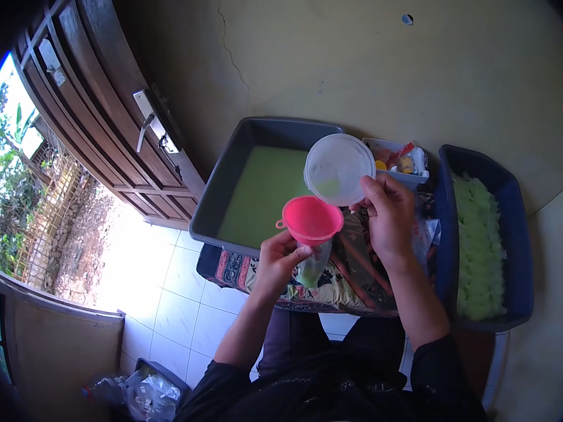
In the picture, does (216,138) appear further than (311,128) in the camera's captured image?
Yes

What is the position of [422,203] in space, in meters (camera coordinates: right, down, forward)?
(0.415, -0.026, 0.538)

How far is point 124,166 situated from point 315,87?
0.816 metres

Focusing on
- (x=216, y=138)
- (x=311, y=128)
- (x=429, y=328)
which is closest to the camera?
(x=429, y=328)

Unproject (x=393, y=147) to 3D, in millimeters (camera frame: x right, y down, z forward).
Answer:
(329, -193, 559)

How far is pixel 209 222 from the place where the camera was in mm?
498

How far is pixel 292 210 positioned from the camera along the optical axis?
0.963 ft

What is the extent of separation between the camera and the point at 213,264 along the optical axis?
20.86 inches

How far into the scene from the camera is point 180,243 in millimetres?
1311

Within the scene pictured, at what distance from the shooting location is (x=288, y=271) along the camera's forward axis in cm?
31.3

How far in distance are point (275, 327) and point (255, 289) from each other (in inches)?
12.01

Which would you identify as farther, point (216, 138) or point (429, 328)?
point (216, 138)

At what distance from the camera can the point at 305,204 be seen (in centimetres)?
30.6

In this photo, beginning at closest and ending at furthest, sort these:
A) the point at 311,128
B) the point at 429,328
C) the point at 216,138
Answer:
the point at 429,328 < the point at 311,128 < the point at 216,138

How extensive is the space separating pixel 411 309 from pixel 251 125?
593mm

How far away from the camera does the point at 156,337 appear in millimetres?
1021

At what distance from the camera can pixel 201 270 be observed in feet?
1.747

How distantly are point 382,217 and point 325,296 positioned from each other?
0.985ft

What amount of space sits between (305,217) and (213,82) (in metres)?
0.476

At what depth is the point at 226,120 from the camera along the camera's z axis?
630 mm

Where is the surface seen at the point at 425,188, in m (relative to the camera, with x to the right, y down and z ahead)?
(0.439, -0.073, 0.554)

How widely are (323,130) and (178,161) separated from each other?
474 mm
